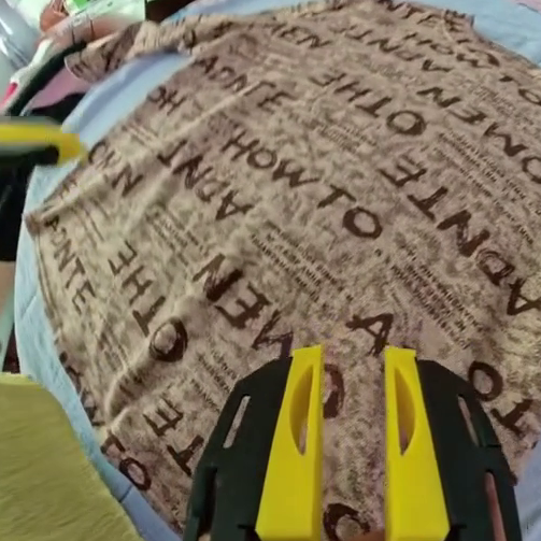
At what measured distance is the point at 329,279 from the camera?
0.22 metres

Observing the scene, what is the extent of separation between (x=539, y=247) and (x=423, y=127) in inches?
6.12

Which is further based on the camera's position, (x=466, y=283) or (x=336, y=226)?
(x=336, y=226)

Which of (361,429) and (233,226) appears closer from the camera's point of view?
(361,429)

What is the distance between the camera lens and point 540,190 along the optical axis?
0.20 metres

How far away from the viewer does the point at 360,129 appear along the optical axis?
0.27m

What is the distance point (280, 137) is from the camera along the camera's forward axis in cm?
29.4

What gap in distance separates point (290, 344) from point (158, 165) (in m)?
0.25

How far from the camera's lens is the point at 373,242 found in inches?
8.81

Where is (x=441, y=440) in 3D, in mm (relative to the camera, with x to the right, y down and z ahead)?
(43, 43, 59)

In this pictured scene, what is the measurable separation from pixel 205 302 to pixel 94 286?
5.79 inches

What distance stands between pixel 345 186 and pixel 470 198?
10.6 centimetres

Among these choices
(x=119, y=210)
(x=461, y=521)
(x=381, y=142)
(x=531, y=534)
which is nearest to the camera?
(x=461, y=521)

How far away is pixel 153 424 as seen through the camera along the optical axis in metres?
0.23

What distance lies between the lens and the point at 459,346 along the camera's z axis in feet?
0.57

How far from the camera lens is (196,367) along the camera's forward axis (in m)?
0.23

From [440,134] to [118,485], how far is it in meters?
0.45

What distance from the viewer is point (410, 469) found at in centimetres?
5.4

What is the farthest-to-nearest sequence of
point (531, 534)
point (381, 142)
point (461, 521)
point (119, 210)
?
point (119, 210) > point (381, 142) > point (531, 534) > point (461, 521)

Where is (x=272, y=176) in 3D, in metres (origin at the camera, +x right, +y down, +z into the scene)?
(-0.001, -0.085, 0.276)

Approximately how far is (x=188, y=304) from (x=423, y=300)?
7.29 inches

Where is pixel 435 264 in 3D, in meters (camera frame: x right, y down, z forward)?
(0.122, -0.010, 0.204)

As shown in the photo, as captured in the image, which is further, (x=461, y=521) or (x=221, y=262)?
(x=221, y=262)
